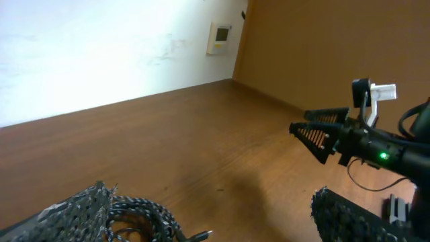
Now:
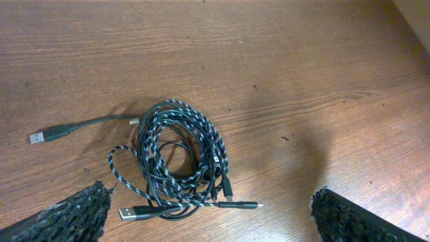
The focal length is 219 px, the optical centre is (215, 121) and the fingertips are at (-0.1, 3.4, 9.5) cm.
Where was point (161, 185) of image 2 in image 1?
out of view
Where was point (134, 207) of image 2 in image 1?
out of view
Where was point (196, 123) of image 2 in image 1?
[139, 204]
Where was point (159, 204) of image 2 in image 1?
out of view
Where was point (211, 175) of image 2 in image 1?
[165, 238]
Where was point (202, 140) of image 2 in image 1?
[149, 215]
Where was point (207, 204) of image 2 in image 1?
out of view
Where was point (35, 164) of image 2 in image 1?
out of view
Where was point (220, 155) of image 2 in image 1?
[169, 219]
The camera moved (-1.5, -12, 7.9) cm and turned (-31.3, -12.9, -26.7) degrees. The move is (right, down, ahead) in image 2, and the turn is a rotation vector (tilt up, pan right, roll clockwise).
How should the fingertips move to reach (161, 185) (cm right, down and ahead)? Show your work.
Same point in image 1: out of view, so can't triangulate
Depth by eye ~ 25.3 cm
Right of the camera = (x - centre x) * depth / focal length = (161 - 215) * 25.3 / 219 = -6.2 cm
Down from the camera = (y - centre y) * depth / focal length = (185 - 121) * 25.3 / 219 = 7.4 cm
From the fingertips = (right, down, depth) - fingertips = (-6.2, 7.4, 25.3) - (-0.1, 3.4, 9.5) = (-6.1, 4.0, 15.8) cm
Would the fingertips close on that exact spot? no
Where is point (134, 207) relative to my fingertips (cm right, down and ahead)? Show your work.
Same point in image 1: out of view, so can't triangulate
Depth by eye ~ 20.3 cm
Right of the camera = (x - centre x) * depth / focal length = (134 - 215) * 20.3 / 219 = -7.5 cm
Down from the camera = (y - centre y) * depth / focal length = (207 - 121) * 20.3 / 219 = 8.0 cm
From the fingertips = (right, down, depth) - fingertips = (-7.5, 8.0, 20.3) - (-0.1, 3.4, 9.5) = (-7.4, 4.6, 10.8) cm
Would the fingertips close on that exact spot? no
